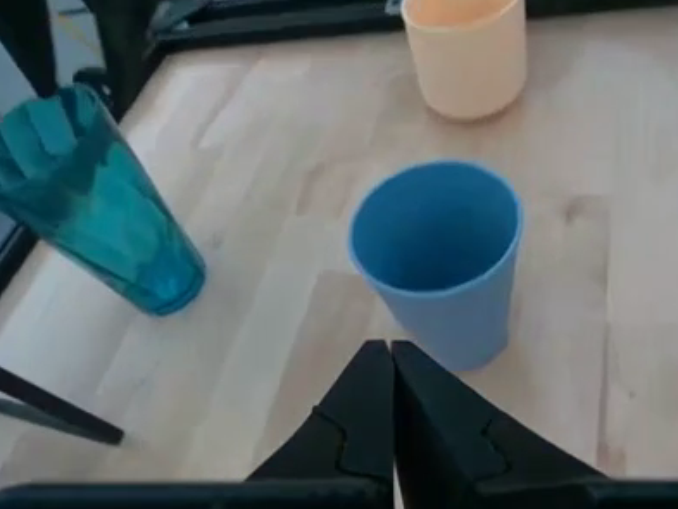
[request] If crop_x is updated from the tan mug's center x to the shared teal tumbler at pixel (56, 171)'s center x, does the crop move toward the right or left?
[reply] left
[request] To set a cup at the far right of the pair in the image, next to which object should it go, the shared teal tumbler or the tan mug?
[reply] the tan mug
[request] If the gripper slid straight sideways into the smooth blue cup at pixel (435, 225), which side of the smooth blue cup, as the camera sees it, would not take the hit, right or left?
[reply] right
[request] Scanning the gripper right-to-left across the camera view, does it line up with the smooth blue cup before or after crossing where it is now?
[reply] before
